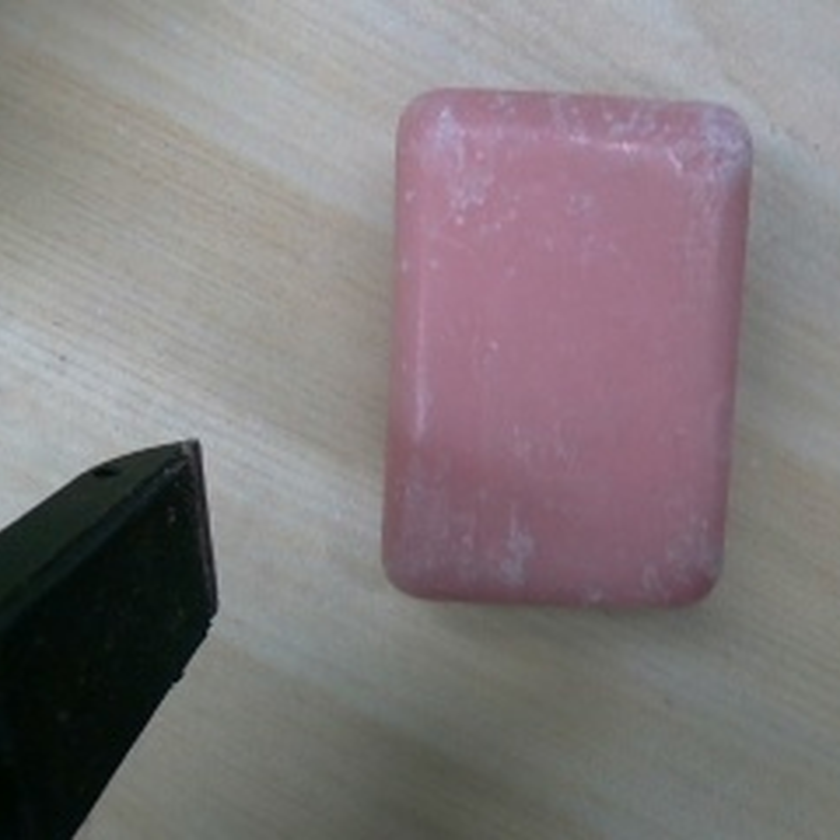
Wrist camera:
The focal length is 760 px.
How wide does the pink soap bar near (572, 197) measure?
Answer: 0.050 m
